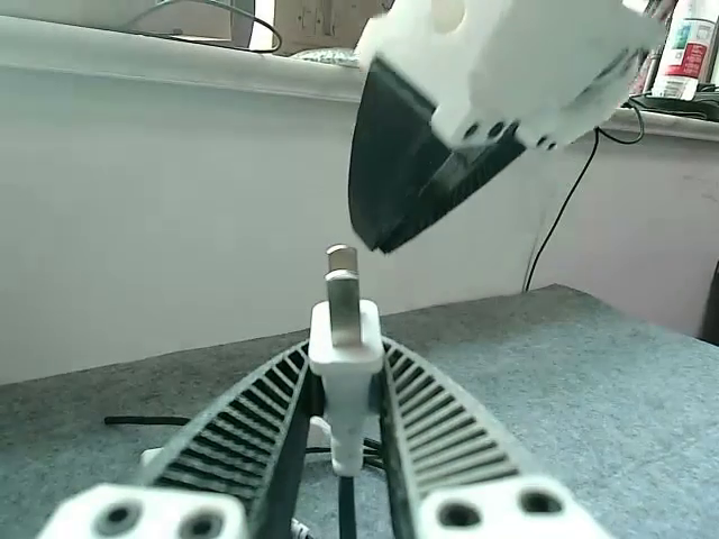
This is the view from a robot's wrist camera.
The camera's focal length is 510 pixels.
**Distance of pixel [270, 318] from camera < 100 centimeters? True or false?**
True.

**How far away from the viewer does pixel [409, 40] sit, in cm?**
12.8

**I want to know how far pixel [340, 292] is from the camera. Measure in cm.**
11.2

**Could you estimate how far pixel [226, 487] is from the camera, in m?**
0.081

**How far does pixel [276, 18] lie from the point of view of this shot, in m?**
0.445

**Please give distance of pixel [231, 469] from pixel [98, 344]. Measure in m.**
0.398

